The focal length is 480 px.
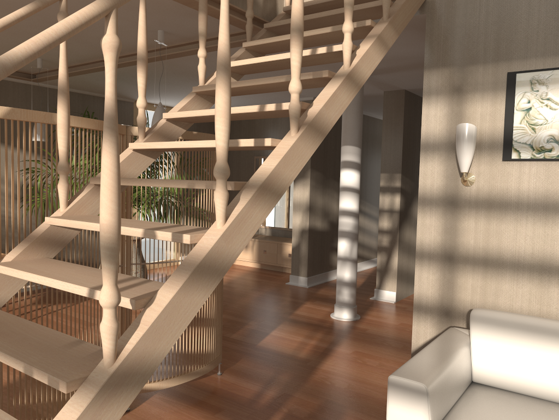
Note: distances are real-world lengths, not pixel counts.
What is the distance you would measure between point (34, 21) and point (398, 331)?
3.94 metres

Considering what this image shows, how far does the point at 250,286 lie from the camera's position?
6140 millimetres

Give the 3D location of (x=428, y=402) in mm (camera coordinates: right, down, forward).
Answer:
(587, 760, 1911)

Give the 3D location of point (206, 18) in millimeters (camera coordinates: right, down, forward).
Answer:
(-415, -1082, 2738)

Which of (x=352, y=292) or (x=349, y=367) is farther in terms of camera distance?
(x=352, y=292)

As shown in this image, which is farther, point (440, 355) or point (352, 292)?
point (352, 292)

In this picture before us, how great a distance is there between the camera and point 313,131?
77.8 inches

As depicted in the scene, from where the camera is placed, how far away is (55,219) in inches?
78.1

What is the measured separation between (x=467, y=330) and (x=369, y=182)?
16.7 ft

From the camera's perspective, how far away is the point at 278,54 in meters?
2.59

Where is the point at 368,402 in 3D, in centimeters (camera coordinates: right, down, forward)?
(55, 120, 301)

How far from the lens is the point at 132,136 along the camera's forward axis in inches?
107

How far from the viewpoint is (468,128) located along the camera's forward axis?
270cm

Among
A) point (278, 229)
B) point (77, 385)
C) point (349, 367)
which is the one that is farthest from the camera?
point (278, 229)

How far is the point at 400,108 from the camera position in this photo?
17.8 ft

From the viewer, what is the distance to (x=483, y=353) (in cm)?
237

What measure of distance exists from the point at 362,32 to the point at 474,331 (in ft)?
5.47

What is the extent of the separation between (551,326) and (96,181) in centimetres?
219

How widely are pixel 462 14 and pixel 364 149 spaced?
4.53 metres

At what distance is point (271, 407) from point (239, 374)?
1.72 ft

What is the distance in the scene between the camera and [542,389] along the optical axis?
2.21 meters

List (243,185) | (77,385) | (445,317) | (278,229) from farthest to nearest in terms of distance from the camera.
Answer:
(278,229)
(445,317)
(243,185)
(77,385)

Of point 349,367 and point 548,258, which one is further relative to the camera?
point 349,367
